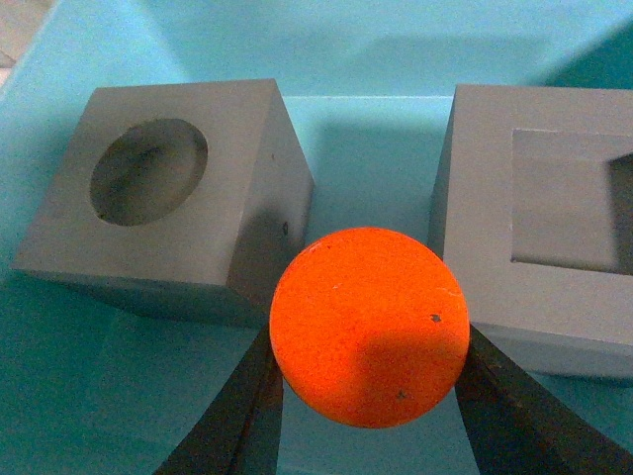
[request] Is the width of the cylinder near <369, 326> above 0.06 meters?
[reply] No.
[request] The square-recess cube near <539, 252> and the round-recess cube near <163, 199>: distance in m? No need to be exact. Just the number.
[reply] 0.14
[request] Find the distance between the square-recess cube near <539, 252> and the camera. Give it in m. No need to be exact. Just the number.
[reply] 0.12
